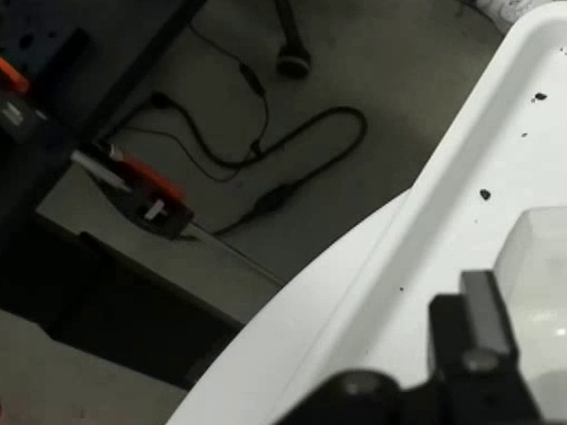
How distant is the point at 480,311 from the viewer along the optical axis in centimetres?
14.6

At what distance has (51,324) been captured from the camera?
25.14 inches

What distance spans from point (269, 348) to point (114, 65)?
18.4cm

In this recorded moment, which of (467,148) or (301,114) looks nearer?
(467,148)

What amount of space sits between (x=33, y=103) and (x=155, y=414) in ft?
3.441

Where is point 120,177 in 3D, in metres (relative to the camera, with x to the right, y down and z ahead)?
(-0.092, -0.020, 0.487)

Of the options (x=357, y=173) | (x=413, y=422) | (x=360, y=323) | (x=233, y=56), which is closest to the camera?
(x=413, y=422)

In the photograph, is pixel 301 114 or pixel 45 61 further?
pixel 301 114

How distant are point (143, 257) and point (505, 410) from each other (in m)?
1.486

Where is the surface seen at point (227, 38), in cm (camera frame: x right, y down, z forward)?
(-10.8, -35.0, 167.8)

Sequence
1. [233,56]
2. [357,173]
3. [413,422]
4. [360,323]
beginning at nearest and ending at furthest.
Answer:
[413,422] → [360,323] → [357,173] → [233,56]

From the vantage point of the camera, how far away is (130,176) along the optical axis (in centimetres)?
49.4

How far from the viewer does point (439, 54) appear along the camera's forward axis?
4.762ft

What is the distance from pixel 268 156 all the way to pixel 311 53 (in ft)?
0.732

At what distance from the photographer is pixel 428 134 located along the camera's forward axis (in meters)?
1.400

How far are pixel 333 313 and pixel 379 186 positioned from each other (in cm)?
98.0

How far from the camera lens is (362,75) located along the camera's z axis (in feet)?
4.953

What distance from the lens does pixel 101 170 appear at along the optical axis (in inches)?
18.88

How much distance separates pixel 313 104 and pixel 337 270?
3.530ft

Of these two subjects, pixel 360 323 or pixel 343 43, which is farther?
pixel 343 43

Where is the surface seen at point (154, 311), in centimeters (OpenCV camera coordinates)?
(-10.8, 8.5, 71.1)

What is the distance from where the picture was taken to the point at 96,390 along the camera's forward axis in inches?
58.31

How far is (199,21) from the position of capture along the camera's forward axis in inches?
67.88
